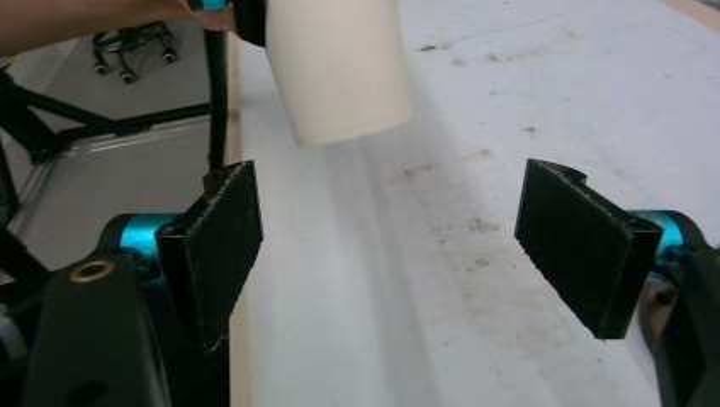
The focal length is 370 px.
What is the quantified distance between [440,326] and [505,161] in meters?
0.15

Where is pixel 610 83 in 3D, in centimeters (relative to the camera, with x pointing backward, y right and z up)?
(-35.1, 24.0, 11.4)

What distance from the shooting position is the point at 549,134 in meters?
0.32

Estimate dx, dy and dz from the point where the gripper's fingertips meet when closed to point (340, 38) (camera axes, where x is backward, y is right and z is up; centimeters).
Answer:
(-3.4, -1.6, 7.2)

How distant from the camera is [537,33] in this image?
42.2 centimetres

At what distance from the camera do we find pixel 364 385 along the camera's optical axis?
0.693ft

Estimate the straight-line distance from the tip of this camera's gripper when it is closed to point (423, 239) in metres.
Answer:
0.16

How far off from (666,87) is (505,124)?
15.8 centimetres

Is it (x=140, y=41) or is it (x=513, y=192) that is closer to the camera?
(x=513, y=192)

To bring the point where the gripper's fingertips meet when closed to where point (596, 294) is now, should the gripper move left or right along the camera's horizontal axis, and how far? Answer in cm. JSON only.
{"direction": "right", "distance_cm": 4.3}

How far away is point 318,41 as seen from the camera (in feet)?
0.48

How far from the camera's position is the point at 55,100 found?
1.37 m

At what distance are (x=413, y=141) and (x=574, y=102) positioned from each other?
15.6cm

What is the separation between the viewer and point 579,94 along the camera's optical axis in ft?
1.14

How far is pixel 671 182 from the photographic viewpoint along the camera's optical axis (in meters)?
0.27

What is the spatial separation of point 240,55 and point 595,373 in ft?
1.58

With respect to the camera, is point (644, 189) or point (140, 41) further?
point (140, 41)

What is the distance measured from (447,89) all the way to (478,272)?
20.8cm

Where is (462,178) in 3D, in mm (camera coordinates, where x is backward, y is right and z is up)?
(-299, 83, 19)

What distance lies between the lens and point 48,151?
144.9 centimetres

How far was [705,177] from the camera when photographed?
27.2 centimetres

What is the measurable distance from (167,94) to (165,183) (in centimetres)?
57.9

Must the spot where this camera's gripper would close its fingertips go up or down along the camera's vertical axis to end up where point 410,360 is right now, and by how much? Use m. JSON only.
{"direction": "down", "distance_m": 0.086}

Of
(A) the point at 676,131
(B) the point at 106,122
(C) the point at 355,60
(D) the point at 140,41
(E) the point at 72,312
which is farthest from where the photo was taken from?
(D) the point at 140,41

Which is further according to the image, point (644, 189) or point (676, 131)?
point (676, 131)

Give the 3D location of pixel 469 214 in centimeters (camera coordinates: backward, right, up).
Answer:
(-27.6, 8.2, -0.9)

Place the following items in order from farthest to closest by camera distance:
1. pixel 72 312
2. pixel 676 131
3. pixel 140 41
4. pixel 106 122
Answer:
1. pixel 140 41
2. pixel 106 122
3. pixel 676 131
4. pixel 72 312
